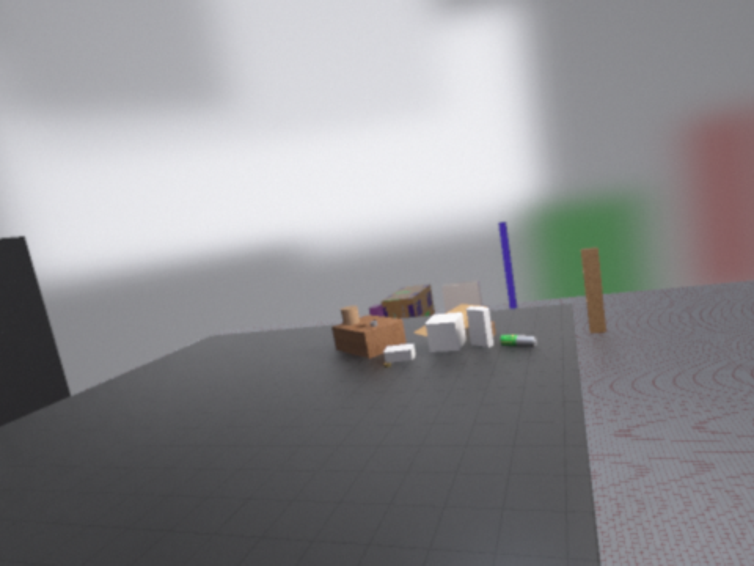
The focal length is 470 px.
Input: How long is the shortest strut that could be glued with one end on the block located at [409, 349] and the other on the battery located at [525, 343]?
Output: 0.178 meters.
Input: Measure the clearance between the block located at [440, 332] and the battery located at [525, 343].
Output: 0.085 meters.
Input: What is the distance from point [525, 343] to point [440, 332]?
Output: 0.174 meters.
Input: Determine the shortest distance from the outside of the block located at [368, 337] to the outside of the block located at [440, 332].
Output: 0.077 meters.
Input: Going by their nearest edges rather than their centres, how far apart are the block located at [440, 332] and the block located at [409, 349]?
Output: 0.031 meters.
